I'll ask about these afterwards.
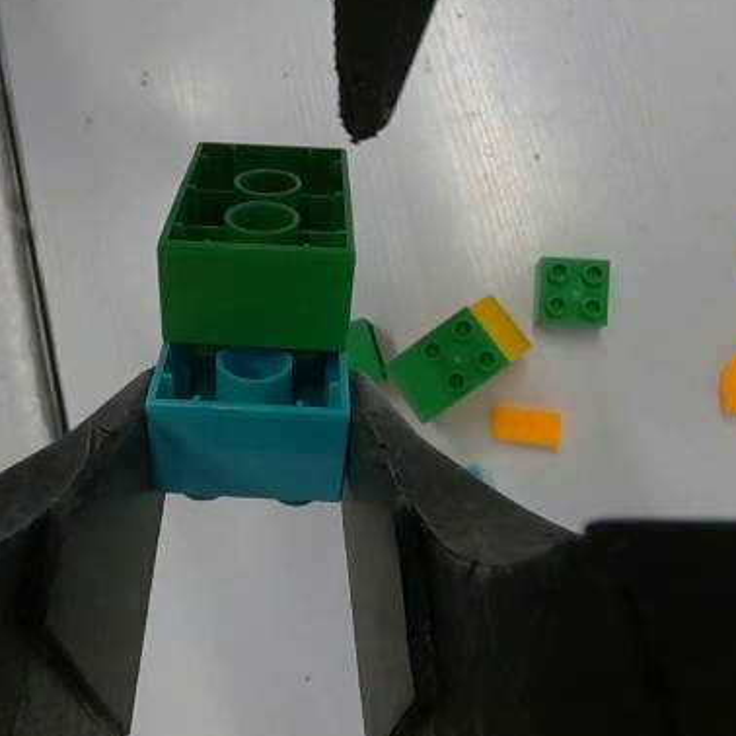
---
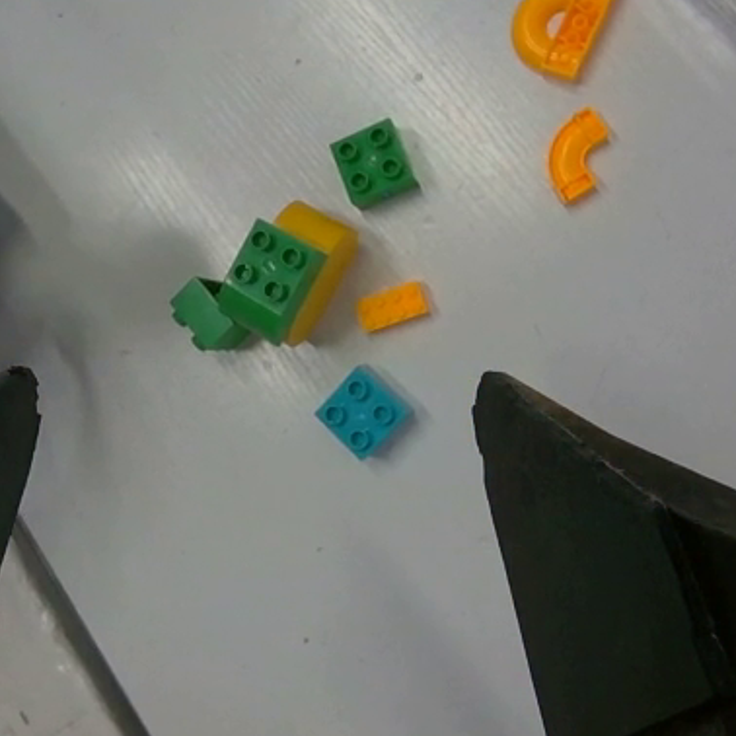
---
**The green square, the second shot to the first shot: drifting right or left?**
Right.

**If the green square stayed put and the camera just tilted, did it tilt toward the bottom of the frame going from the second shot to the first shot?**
No.

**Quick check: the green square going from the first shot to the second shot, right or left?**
Left.

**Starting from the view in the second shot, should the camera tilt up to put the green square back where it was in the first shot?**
Yes.

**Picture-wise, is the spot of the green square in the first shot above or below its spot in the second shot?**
Below.

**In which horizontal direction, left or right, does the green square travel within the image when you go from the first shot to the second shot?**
Left.

